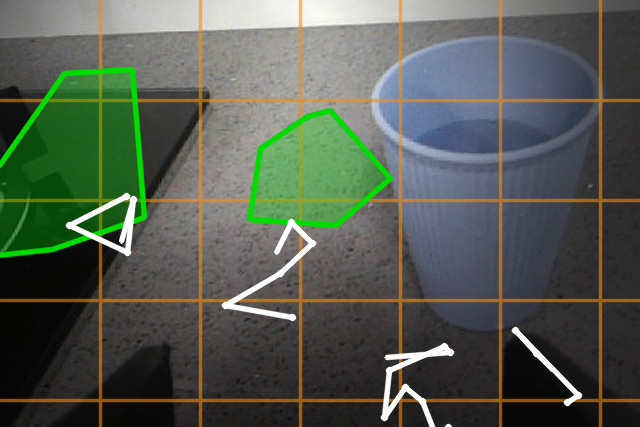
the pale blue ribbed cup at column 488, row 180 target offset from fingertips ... 5 cm right / 0 cm up / 11 cm forward
